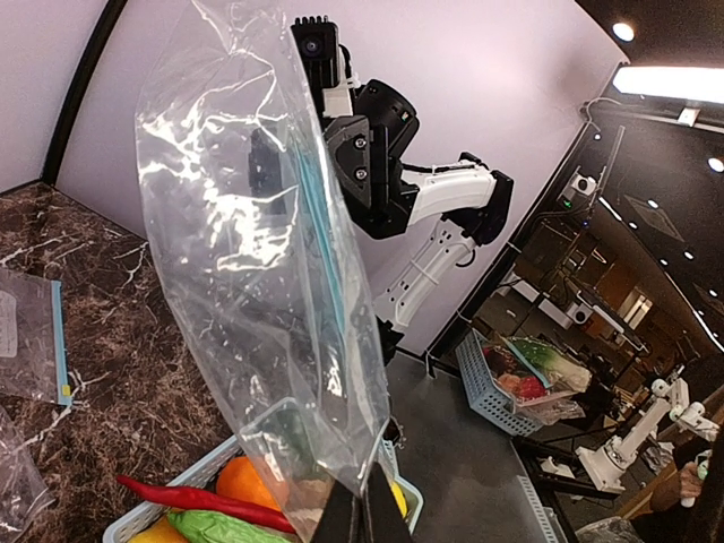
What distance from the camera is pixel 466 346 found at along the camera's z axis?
100.8 cm

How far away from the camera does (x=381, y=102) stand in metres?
0.327

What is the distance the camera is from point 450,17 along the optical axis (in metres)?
0.635

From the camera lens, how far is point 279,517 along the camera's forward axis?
0.993ft

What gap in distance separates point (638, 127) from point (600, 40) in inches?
9.99

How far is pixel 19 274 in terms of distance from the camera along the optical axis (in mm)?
414

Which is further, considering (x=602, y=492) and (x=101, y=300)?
(x=602, y=492)

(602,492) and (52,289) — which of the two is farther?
(602,492)

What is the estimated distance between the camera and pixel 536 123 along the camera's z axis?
72.7 centimetres

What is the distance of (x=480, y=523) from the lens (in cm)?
52.1

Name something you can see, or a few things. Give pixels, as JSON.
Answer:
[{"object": "clear zip-top bag", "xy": [255, 260]}]

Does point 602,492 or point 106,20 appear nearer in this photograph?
point 106,20

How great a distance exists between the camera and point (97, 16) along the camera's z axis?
1.807 ft

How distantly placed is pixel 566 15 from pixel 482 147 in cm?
37.8

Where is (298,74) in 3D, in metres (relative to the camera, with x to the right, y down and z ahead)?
(-0.014, -0.050, 0.088)

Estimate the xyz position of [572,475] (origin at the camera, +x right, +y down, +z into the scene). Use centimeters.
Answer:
(56.4, 51.8, 78.9)

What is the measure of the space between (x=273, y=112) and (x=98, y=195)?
85.7 centimetres

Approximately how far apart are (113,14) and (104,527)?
2.832ft
